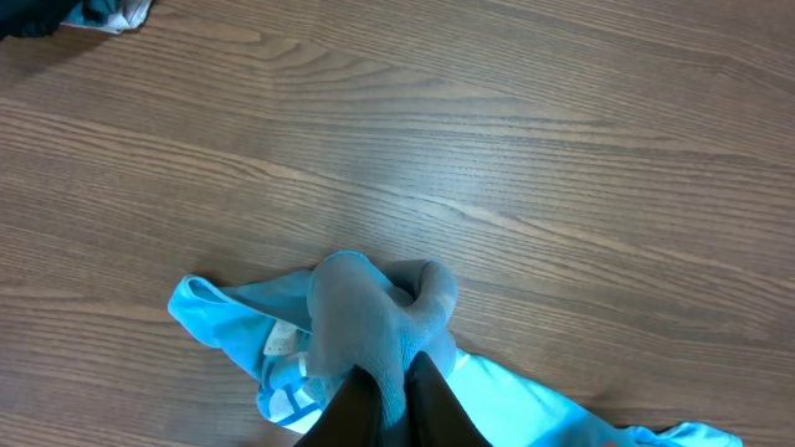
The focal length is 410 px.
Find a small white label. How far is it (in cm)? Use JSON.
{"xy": [280, 345], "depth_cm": 37.3}
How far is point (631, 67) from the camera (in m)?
0.426
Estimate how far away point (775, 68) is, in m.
0.440
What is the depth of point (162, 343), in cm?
38.3
